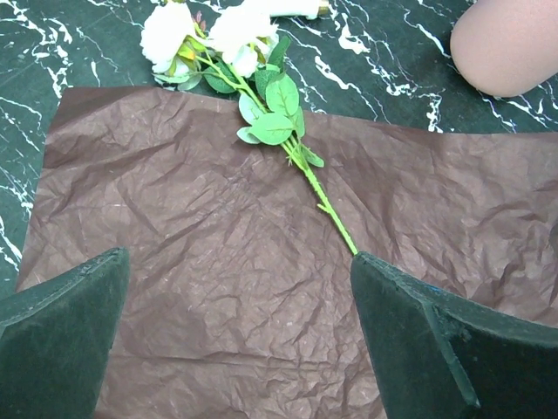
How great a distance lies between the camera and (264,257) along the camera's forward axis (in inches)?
15.13

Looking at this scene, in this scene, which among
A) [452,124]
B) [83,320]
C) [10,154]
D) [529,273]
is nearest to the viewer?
[83,320]

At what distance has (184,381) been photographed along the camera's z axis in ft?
1.122

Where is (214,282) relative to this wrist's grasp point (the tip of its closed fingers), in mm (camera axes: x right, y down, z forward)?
(-47, 53, 219)

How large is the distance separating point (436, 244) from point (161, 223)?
295 millimetres

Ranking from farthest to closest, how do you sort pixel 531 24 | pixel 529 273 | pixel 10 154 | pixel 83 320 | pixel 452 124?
pixel 452 124
pixel 529 273
pixel 531 24
pixel 10 154
pixel 83 320

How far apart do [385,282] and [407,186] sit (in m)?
0.343

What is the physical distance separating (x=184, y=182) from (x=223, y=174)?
4.2cm

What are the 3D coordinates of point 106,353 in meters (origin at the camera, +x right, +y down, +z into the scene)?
(-0.060, 0.050, 0.124)

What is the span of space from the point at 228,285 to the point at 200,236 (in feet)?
0.185

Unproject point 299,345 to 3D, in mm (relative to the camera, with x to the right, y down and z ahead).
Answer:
(19, 134, 373)

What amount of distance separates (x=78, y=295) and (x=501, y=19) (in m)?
0.483

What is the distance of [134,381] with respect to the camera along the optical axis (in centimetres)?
33.2

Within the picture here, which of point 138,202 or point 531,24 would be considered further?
point 531,24

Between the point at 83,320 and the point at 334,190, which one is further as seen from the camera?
the point at 334,190

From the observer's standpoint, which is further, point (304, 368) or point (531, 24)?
point (531, 24)

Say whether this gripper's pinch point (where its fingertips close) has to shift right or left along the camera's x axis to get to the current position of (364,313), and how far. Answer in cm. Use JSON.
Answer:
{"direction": "right", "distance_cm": 4.7}

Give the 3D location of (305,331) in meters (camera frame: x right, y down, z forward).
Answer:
(0.026, 0.121, 0.378)

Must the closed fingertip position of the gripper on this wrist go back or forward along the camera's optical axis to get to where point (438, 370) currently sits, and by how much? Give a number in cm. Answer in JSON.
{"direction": "back", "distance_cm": 6.2}

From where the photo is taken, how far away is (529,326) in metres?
0.082

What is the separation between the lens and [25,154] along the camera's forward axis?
13.86 inches

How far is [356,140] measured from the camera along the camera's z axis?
436mm

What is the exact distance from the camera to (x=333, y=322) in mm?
386

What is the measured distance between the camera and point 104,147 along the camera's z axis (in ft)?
1.194

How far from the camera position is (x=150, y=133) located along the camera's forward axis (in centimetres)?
37.8

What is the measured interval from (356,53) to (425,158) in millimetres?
150

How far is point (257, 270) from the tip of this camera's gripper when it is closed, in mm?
235
